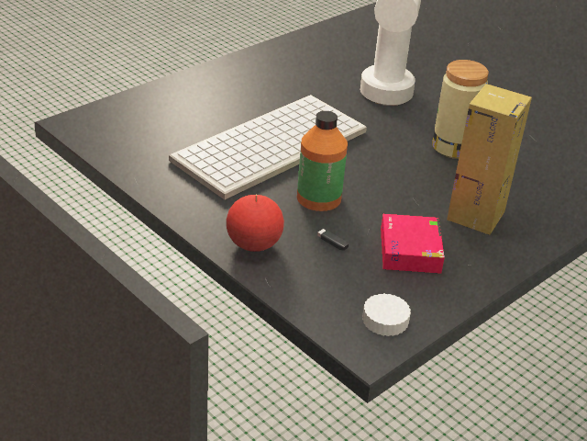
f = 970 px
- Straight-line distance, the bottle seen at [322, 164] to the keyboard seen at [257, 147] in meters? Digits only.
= 0.17
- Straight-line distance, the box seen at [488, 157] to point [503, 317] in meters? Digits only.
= 1.25
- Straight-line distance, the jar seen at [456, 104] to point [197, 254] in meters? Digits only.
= 0.47
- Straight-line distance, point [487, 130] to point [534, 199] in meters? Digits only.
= 0.21
